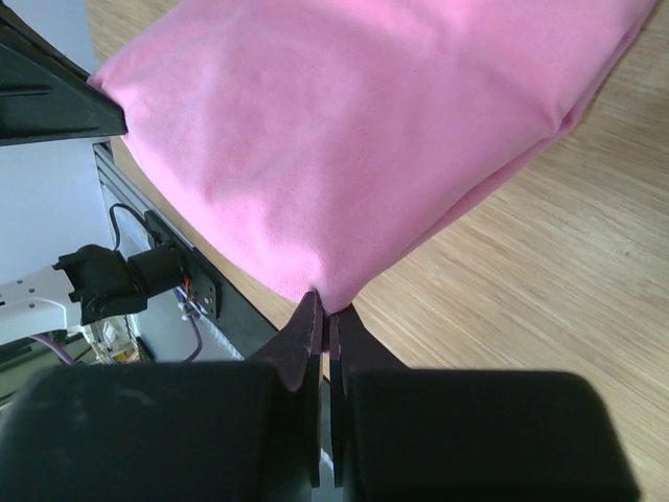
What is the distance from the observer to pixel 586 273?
0.201m

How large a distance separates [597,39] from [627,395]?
17.1cm

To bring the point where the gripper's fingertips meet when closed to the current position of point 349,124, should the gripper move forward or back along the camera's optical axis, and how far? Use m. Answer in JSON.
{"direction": "forward", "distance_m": 0.021}

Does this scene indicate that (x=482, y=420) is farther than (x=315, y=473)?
No

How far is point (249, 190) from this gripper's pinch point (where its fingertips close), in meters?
0.053

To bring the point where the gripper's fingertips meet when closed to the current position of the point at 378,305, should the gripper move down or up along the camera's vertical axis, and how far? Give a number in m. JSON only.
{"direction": "down", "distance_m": 0.025}

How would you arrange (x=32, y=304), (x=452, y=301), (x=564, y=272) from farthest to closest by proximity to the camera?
(x=32, y=304) → (x=452, y=301) → (x=564, y=272)

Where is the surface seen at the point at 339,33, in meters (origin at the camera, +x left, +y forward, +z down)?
(-0.001, 0.192, -0.102)

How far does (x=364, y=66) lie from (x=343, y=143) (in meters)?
0.044

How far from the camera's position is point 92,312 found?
0.482 metres

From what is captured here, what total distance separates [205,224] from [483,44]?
142 millimetres

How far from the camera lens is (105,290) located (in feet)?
1.578

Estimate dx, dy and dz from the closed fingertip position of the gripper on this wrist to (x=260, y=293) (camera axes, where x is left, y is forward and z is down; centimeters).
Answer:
(8.2, 31.0, 3.0)

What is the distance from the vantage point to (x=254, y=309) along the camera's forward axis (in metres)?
0.480

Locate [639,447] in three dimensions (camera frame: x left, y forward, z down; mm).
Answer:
(-159, 212, 103)

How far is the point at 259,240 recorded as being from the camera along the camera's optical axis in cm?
15.2

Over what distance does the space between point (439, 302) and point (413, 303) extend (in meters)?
0.023

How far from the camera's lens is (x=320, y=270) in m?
0.138

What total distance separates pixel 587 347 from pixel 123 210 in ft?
2.337

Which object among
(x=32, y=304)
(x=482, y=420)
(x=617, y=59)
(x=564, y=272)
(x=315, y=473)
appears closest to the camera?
(x=482, y=420)

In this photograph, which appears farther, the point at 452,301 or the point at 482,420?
the point at 452,301

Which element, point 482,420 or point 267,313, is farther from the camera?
point 267,313

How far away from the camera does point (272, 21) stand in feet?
0.649

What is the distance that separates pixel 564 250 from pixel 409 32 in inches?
5.12

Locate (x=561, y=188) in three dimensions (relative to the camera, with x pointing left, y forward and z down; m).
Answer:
(-0.109, 0.196, -0.030)

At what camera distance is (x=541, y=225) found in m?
0.209

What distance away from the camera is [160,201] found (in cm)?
58.1
